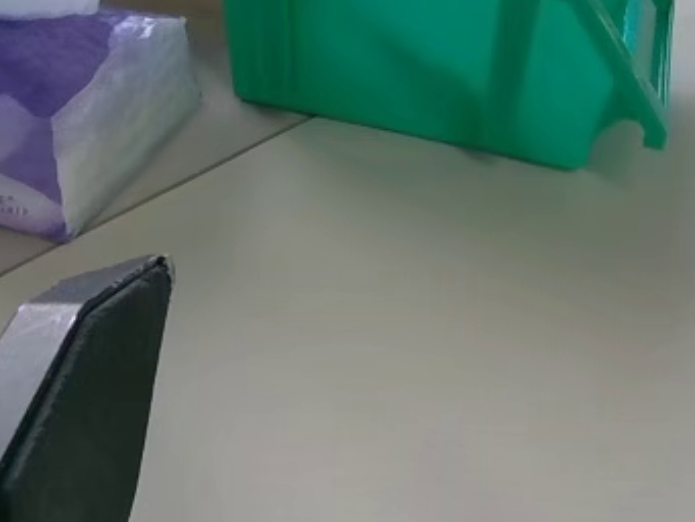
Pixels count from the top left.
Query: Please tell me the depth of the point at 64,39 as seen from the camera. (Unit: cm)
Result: 26.9 centimetres
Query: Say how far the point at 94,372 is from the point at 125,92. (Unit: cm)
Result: 21.2 centimetres
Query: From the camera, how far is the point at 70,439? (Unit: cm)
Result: 7.2 centimetres
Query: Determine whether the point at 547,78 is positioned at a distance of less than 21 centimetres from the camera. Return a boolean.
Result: False
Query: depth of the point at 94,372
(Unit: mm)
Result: 77 millimetres
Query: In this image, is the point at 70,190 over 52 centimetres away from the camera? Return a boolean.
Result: False
